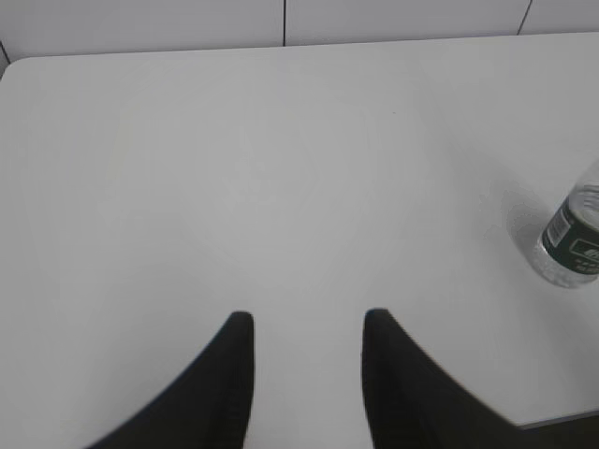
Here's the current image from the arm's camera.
[request] how far sideways is the bottle from the tool tip
(in centimeters) Round it. Spell it out.
[reply] Right by twenty-three centimetres.
[request] What's the distance from my viewpoint to the bottle in centimeters? Round it. Spell it out.
[reply] Forty-one centimetres.
